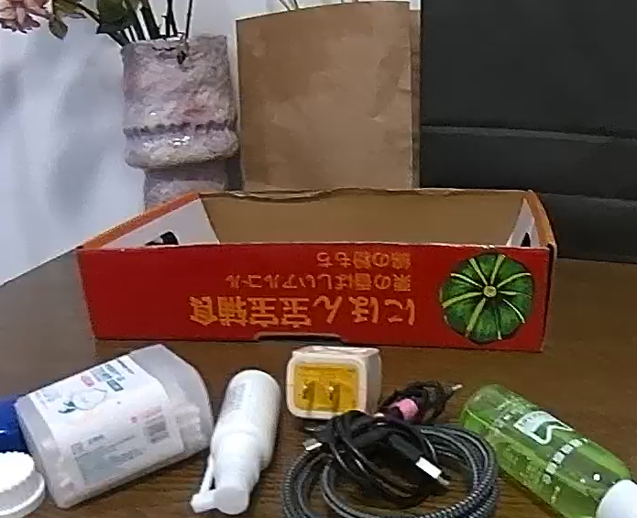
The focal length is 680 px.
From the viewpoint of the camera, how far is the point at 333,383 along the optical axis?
32.2 cm

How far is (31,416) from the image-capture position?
11.28 inches

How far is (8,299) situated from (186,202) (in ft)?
0.669

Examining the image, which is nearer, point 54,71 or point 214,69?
point 214,69

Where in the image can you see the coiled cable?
(391, 487)

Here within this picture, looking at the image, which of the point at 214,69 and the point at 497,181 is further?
the point at 214,69

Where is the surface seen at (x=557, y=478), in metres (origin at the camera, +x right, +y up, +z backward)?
(0.093, -0.083, -0.244)

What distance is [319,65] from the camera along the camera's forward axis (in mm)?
739

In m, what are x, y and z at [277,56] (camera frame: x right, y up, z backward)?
(-0.050, 0.235, -0.760)

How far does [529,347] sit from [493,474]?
180 mm

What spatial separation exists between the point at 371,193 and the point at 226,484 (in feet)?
1.383

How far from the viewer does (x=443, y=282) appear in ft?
1.374

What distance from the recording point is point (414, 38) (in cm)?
72.7

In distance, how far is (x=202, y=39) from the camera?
2.384ft

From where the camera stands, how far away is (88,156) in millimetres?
923

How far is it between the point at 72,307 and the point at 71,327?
0.196ft

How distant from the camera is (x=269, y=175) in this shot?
789 millimetres

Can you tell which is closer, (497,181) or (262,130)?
(497,181)
